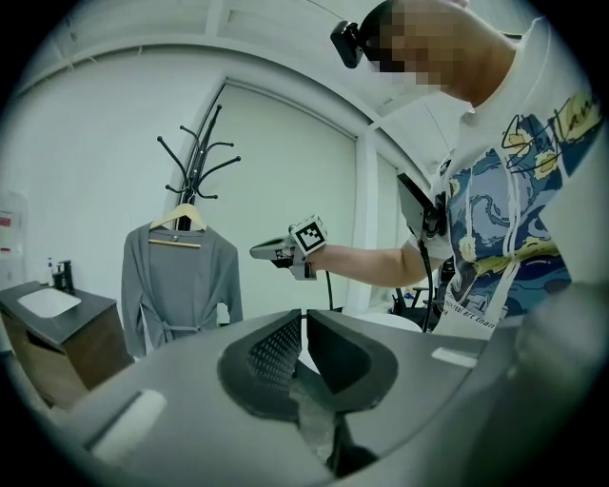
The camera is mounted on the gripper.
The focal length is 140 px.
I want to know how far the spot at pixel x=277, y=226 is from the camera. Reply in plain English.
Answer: Looks like 1035 mm.
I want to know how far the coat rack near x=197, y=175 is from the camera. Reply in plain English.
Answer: Looks like 499 mm.
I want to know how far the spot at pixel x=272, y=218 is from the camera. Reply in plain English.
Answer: Looks like 1018 mm.
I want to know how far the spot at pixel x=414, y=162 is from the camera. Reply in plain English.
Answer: Looks like 1607 mm.
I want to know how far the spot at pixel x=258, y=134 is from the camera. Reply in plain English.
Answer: Looks like 936 mm.
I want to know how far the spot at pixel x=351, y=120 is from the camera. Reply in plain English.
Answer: Looks like 1173 mm.
